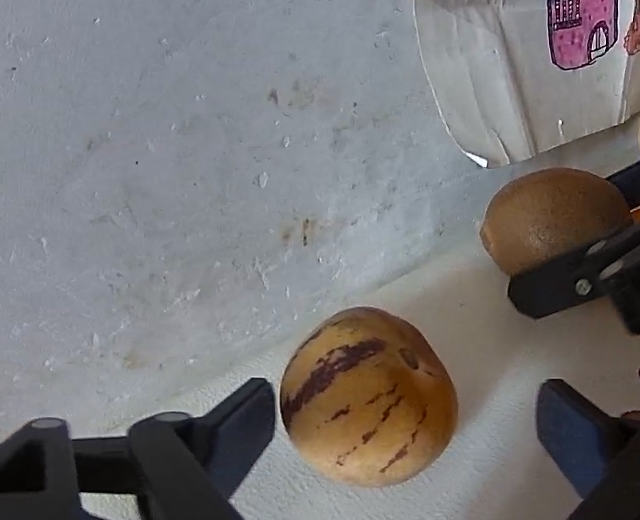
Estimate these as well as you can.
**Where along the depth axis is the kiwi near (556, 216), counting from the camera, in centimetres?**
It's 20.9 centimeters away.

**Where along the depth axis is the white table near (478, 317), counting from the camera, in centimetres?**
It's 21.9 centimeters away.

**Where along the depth axis is the wall near (12, 61), counting from the camera, in centimetres?**
It's 12.2 centimeters away.

**Where along the depth axis is the surface at (318, 71), counting from the camera, in centimetres?**
It's 18.5 centimeters away.

**Where along the depth axis is the surface at (347, 364), counting from the camera, in centimetres?**
It's 13.8 centimeters away.

